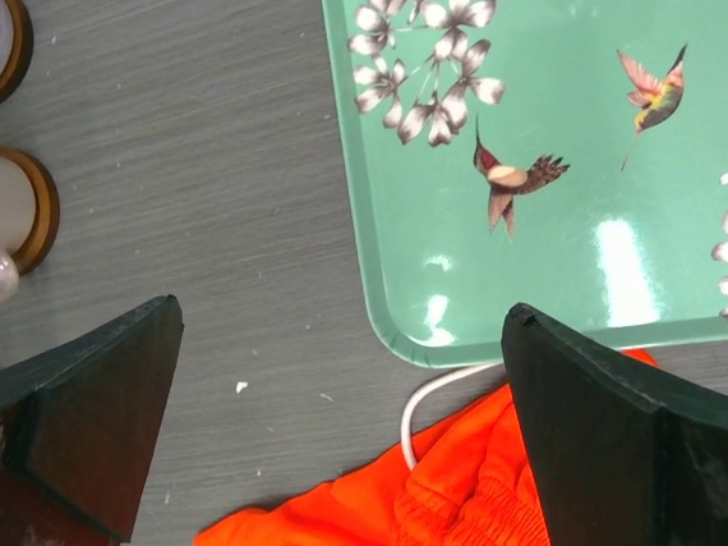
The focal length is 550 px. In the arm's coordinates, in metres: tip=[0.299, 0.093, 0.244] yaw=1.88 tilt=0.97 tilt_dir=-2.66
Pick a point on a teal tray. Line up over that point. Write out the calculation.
Teal tray: at (719, 242)
Going straight down, the gripper lands at: (429, 297)
Offset right in the image ≈ 0.174 m
Offset up in the image ≈ 0.033 m
Image right, in the arm's axes = (cos(yaw), sin(yaw)) = (cos(1.88), sin(1.88)) = (-0.304, 0.953)
Image up, in the arm's axes = (-sin(yaw), cos(yaw)) = (-0.953, -0.304)
Move = offset right · image right + offset up · image up = 0.174 · (-0.304, 0.953) + 0.033 · (-0.953, -0.304) = (-0.084, 0.156) m
Goal = tip + move = (0.299, 0.093) + (-0.084, 0.156) = (0.215, 0.249) m
Distance to move = √((-0.084)² + 0.156²) = 0.177 m
Lined up to begin with (within 0.02 m)? 0.177 ≥ 0.02, so no
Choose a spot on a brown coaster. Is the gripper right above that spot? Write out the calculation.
Brown coaster: at (12, 76)
Going straight down, the gripper lands at: (429, 297)
Offset right in the image ≈ -0.333 m
Offset up in the image ≈ 0.179 m
Image right, in the arm's axes = (cos(yaw), sin(yaw)) = (cos(1.88), sin(1.88)) = (-0.304, 0.953)
Image up, in the arm's axes = (-sin(yaw), cos(yaw)) = (-0.953, -0.304)
Move = offset right · image right + offset up · image up = -0.333 · (-0.304, 0.953) + 0.179 · (-0.953, -0.304) = (-0.069, -0.372) m
Goal = tip + move = (0.299, 0.093) + (-0.069, -0.372) = (0.230, -0.279) m
Distance to move = √((-0.069)² + (-0.372)²) = 0.378 m
Lined up (within 0.02 m)? 0.378 ≥ 0.02, so no
